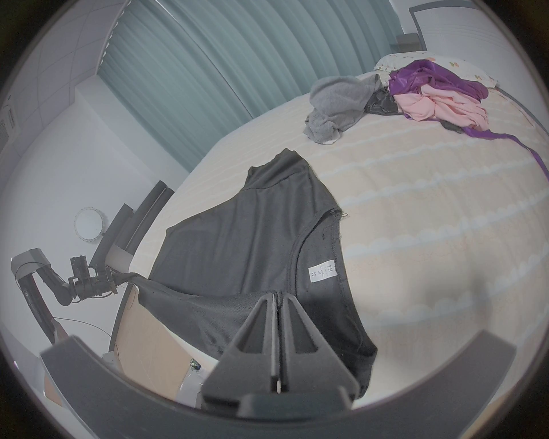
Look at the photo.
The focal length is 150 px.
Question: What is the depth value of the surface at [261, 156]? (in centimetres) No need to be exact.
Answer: 46

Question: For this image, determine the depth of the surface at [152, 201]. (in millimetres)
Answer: 1826

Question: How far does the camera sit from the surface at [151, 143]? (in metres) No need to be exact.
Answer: 1.83

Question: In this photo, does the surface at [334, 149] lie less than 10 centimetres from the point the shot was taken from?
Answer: no

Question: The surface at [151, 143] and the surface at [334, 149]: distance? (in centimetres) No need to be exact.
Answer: 285

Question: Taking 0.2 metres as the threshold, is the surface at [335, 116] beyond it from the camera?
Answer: yes

